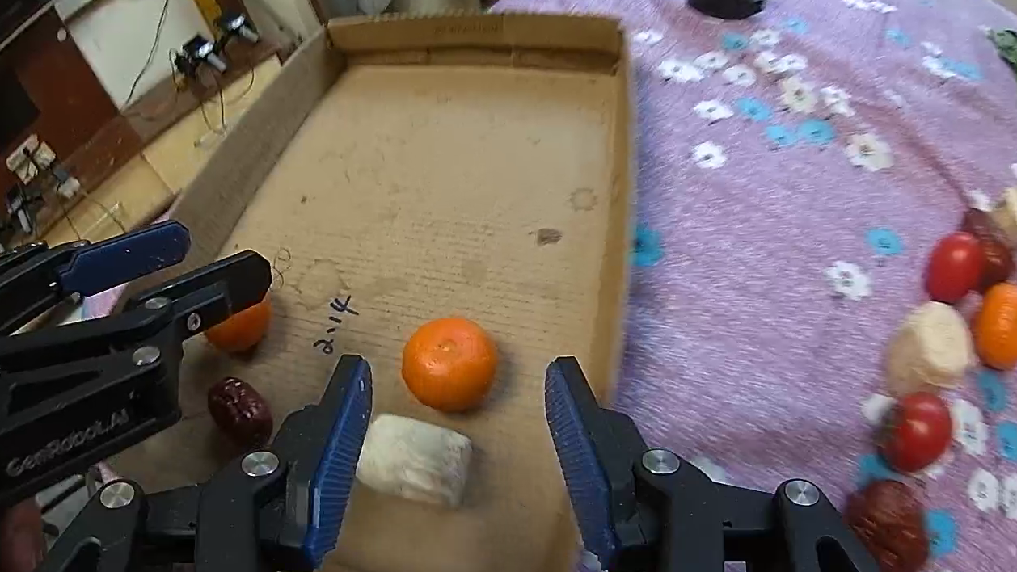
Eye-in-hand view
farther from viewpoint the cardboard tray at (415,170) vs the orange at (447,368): the cardboard tray
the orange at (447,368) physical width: 3.2 centimeters
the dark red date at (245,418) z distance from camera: 16.6 centimeters
